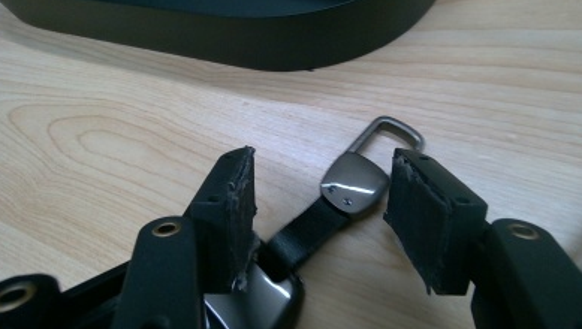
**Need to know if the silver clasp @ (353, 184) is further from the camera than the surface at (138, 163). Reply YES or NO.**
NO

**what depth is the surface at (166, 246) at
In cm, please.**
About 6 cm.

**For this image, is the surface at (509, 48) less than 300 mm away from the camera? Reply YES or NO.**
YES

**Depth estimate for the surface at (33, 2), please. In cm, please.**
The camera is 17 cm from the surface at (33, 2).

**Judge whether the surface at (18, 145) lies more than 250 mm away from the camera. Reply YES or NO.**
NO

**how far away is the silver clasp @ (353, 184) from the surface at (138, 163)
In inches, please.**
Roughly 4 in.

